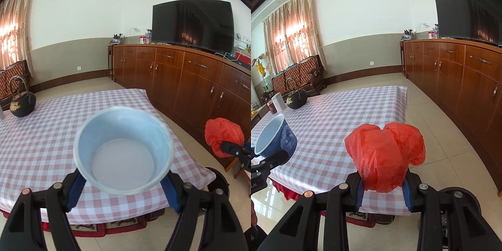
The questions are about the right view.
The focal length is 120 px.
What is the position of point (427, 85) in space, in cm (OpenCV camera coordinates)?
(65.4, -52.2, 136.2)

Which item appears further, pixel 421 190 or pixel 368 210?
pixel 368 210

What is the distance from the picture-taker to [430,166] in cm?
67.2

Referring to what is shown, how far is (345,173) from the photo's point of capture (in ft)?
0.723

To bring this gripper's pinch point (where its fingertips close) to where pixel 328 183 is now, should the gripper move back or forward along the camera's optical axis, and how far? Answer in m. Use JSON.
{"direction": "forward", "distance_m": 0.080}

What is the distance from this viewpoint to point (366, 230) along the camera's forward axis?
1.379ft

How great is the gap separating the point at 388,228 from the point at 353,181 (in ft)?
1.894

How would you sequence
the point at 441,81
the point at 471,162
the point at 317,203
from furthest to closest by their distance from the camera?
the point at 441,81 → the point at 471,162 → the point at 317,203

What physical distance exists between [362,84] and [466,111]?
6.107 ft

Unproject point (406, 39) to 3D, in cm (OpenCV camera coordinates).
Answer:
(58.9, -177.8, 190.4)

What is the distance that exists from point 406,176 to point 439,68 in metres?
1.265

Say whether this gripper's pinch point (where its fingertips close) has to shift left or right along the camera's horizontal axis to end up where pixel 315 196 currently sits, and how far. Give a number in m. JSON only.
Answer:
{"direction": "left", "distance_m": 0.051}

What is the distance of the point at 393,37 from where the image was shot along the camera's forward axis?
6.759ft

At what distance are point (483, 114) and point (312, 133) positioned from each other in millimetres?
955

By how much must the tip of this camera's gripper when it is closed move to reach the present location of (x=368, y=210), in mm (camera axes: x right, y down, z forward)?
(-26, 116, 58)

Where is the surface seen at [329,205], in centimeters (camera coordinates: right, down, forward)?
(-2.9, 4.7, 5.4)

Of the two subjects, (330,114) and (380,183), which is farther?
(330,114)

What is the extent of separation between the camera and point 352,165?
0.235m

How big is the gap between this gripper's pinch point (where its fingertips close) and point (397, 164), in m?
0.042

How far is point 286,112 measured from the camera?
1.936 ft

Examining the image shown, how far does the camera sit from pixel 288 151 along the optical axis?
0.150 meters

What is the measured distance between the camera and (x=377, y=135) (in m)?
0.103

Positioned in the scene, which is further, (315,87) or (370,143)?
(315,87)

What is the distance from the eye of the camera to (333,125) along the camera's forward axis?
1.208ft

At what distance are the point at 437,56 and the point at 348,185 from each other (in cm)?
132.1

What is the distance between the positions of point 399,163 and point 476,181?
0.807 m

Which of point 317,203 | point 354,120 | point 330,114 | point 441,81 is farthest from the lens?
point 441,81
